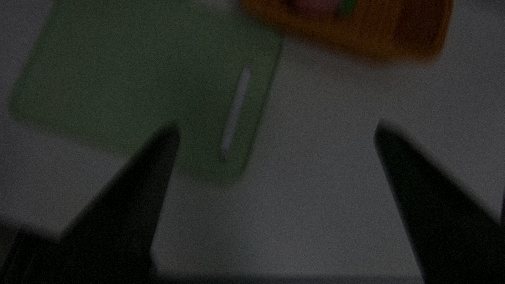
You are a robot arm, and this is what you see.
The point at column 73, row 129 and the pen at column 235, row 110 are twenty-five centimetres apart.
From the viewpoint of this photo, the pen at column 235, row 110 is thirty-nine centimetres away.
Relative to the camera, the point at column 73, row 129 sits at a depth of thirty-nine centimetres.
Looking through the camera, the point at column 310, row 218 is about thirty-nine centimetres away.
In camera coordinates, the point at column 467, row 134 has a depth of forty-two centimetres.
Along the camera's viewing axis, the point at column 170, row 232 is thirty-seven centimetres out.
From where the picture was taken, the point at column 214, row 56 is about forty-two centimetres away.
